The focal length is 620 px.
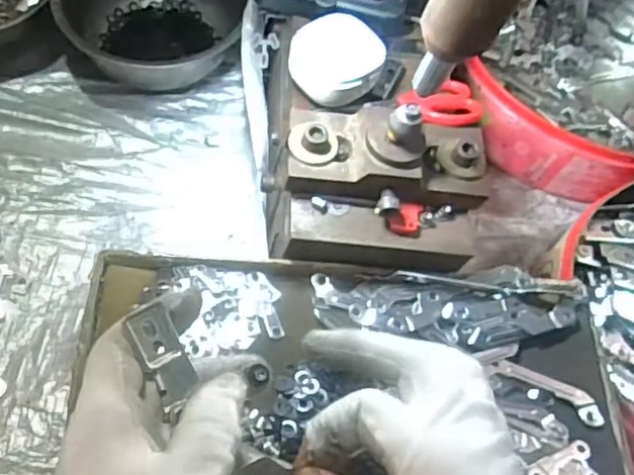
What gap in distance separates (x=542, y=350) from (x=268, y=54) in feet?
0.945

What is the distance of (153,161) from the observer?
0.490m

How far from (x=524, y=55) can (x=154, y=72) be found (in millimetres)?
342

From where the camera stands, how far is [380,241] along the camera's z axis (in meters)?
0.377

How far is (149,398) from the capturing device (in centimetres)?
25.4

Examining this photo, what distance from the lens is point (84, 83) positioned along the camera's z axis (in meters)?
0.515

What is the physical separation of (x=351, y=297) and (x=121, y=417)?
0.648ft

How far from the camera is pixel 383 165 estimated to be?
14.66 inches

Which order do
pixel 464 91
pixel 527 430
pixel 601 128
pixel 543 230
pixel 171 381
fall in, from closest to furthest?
pixel 171 381, pixel 527 430, pixel 464 91, pixel 543 230, pixel 601 128

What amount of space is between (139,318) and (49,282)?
209mm

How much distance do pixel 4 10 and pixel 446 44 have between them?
1.307 ft

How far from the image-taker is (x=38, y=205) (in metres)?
0.455

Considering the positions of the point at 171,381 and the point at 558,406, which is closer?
the point at 171,381

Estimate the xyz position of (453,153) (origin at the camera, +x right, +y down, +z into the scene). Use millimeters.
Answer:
(78, -49, 396)

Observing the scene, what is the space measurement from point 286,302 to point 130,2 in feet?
1.135

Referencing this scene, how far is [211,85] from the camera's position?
1.804 ft

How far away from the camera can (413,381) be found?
0.268 meters

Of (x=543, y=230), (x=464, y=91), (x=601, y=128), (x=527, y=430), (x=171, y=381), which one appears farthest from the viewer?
(x=601, y=128)

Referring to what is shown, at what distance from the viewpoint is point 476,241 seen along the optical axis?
1.743ft

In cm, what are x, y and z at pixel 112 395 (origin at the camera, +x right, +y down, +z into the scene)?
(-7.9, 6.2, 22.9)

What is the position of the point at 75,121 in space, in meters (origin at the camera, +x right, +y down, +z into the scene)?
(-0.198, -0.095, 0.487)

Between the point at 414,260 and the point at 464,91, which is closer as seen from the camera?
the point at 414,260
